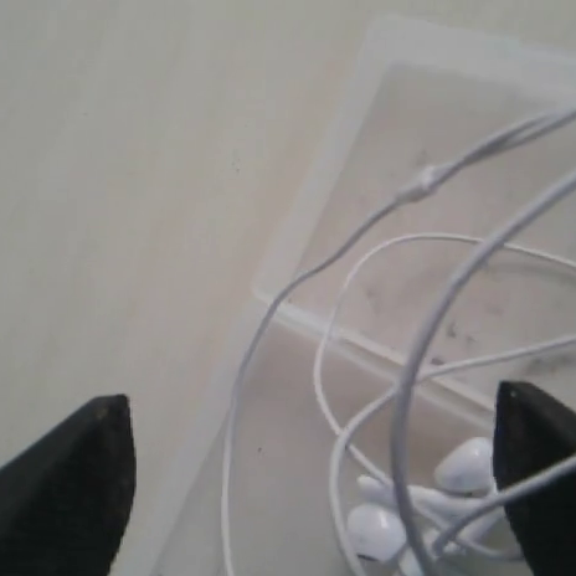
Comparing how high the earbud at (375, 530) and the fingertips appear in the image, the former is lower.
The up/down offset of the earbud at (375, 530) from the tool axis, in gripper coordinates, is 5.0 cm down.
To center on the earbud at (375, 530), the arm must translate right.
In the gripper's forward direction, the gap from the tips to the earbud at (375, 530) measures 2.7 cm.
